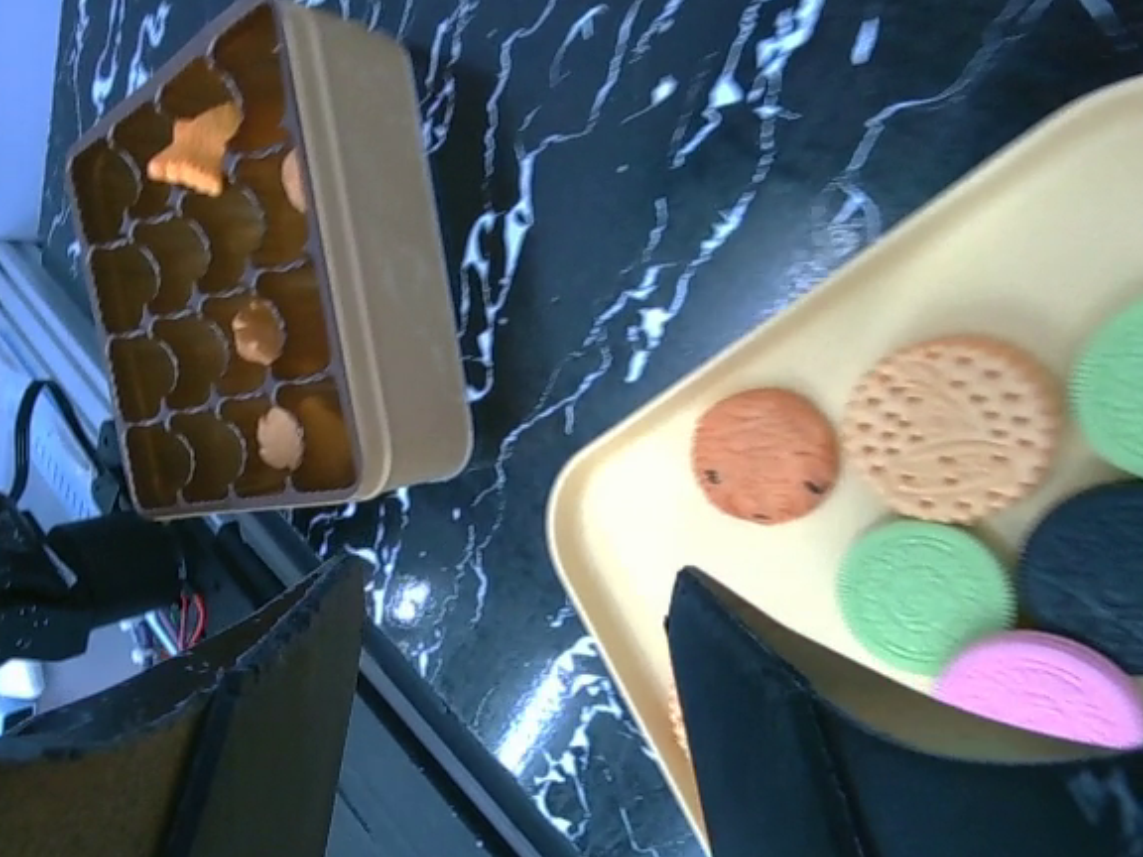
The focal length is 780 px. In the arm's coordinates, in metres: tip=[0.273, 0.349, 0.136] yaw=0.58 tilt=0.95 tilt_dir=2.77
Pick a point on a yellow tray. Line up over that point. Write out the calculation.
Yellow tray: at (1028, 254)
Spot straight below the gripper: (744, 496)
Gap right in the image ≈ 0.069 m
Gap up in the image ≈ 0.066 m
Image right, in the arm's axes = (cos(yaw), sin(yaw)) = (cos(0.58), sin(0.58)) = (0.836, 0.548)
Image up, in the arm's axes = (-sin(yaw), cos(yaw)) = (-0.548, 0.836)
Move = gap right * image right + gap up * image up = 0.069 * (0.836, 0.548) + 0.066 * (-0.548, 0.836) = (0.022, 0.093) m
Goal = tip + move = (0.273, 0.349) + (0.022, 0.093) = (0.295, 0.442) m
Distance to move = sqrt(0.022^2 + 0.093^2) = 0.096 m
Lined up before moving (within 0.02 m)? 0.096 >= 0.02, so no
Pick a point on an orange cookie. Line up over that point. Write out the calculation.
Orange cookie: at (762, 447)
Spot straight below the gripper: (744, 496)
Gap right in the image ≈ 0.005 m
Gap up in the image ≈ 0.016 m
Image right, in the arm's axes = (cos(yaw), sin(yaw)) = (cos(0.58), sin(0.58)) = (0.836, 0.548)
Image up, in the arm's axes = (-sin(yaw), cos(yaw)) = (-0.548, 0.836)
Move = gap right * image right + gap up * image up = 0.005 * (0.836, 0.548) + 0.016 * (-0.548, 0.836) = (-0.005, 0.016) m
Goal = tip + move = (0.273, 0.349) + (-0.005, 0.016) = (0.268, 0.365) m
Distance to move = sqrt((-0.005)^2 + 0.016^2) = 0.017 m
Lined up before moving (within 0.02 m)? 0.017 < 0.02, so yes
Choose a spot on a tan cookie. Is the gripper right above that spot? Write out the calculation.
Tan cookie: at (189, 161)
Spot straight below the gripper: (744, 496)
Gap right in the image ≈ -0.205 m
Gap up in the image ≈ 0.120 m
Image right, in the arm's axes = (cos(yaw), sin(yaw)) = (cos(0.58), sin(0.58)) = (0.836, 0.548)
Image up, in the arm's axes = (-sin(yaw), cos(yaw)) = (-0.548, 0.836)
Move = gap right * image right + gap up * image up = -0.205 * (0.836, 0.548) + 0.120 * (-0.548, 0.836) = (-0.237, -0.012) m
Goal = tip + move = (0.273, 0.349) + (-0.237, -0.012) = (0.036, 0.337) m
Distance to move = sqrt((-0.237)^2 + (-0.012)^2) = 0.237 m
Lined up (within 0.02 m)? 0.237 >= 0.02, so no
